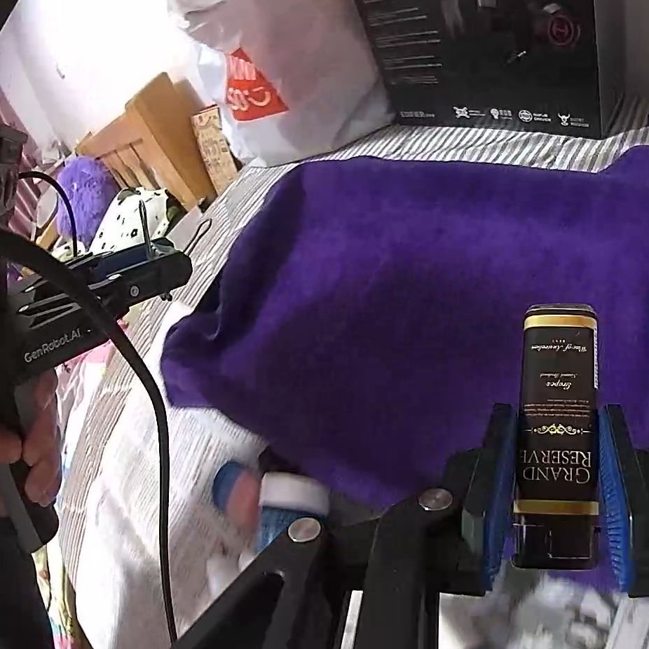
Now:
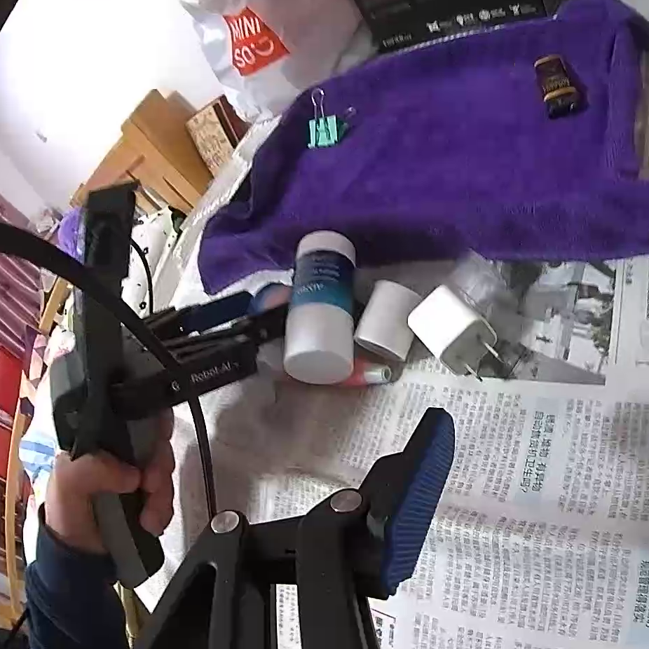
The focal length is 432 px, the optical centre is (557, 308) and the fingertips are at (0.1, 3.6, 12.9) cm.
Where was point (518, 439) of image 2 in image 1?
out of view
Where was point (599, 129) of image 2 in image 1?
[645, 374]
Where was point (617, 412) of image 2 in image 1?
out of view
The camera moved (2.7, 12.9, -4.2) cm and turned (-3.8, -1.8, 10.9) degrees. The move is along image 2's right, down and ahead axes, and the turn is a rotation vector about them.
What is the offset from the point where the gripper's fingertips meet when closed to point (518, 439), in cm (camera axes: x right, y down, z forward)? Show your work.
Match in image 1: out of view, so can't triangulate
Depth ~ 17.6 cm
Right of the camera ~ -1.6 cm
Down from the camera ~ 5.5 cm
From the fingertips = (right, down, depth) - fingertips = (-1.6, 5.5, 17.6) - (0.1, 3.6, 12.9) = (-1.7, 1.9, 4.7) cm
Between the fingers? no
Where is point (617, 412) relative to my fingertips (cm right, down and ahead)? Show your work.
Match in image 1: out of view, so can't triangulate
Depth ~ 17.2 cm
Right of the camera ~ 2.4 cm
Down from the camera ~ 4.3 cm
From the fingertips = (right, down, depth) - fingertips = (2.4, 4.3, 17.2) - (0.1, 3.6, 12.9) = (2.3, 0.7, 4.3) cm
Between the fingers? no
